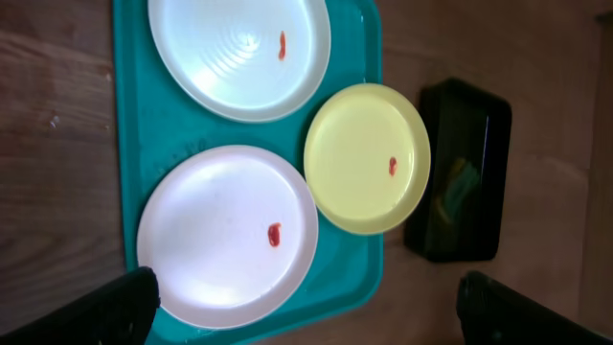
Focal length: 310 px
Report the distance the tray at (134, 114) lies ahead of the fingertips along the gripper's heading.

8.1 inches

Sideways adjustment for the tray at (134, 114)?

Left: 6.2 inches

